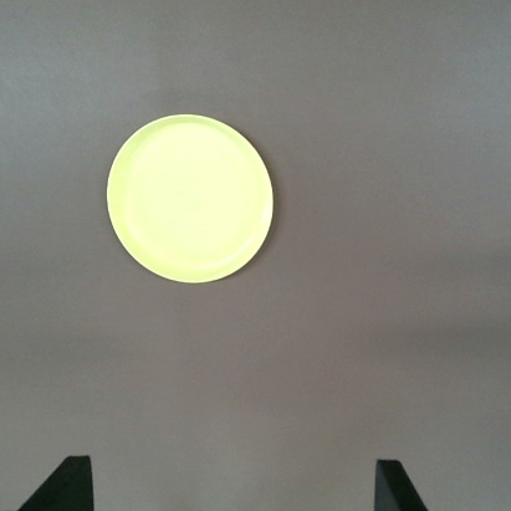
Right now, the yellow plate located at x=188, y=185 is 42.9 centimetres from the gripper tips.
